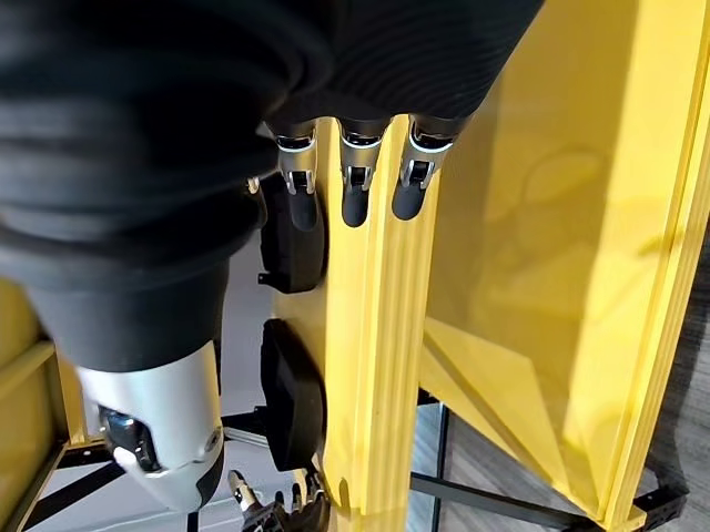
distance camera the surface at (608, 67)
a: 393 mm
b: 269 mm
a
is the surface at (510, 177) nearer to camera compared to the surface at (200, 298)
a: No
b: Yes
a
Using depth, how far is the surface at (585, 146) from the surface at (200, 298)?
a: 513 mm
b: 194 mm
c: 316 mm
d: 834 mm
a
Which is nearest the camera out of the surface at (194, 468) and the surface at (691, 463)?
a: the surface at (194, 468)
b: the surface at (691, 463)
a
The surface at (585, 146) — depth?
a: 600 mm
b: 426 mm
b
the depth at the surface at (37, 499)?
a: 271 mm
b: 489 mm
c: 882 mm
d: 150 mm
b
